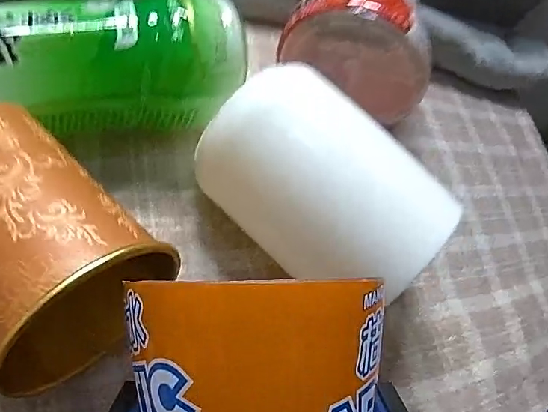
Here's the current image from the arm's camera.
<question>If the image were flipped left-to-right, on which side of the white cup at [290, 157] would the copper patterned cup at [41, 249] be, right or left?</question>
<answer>Right</answer>
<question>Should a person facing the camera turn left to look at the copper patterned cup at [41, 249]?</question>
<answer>No</answer>
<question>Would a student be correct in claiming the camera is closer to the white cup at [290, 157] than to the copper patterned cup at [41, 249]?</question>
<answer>No</answer>
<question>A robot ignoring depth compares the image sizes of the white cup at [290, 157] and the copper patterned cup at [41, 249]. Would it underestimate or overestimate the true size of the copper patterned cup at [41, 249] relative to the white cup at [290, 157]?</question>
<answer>Overestimate</answer>
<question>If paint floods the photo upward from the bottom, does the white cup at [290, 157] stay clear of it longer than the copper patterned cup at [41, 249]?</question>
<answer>Yes</answer>
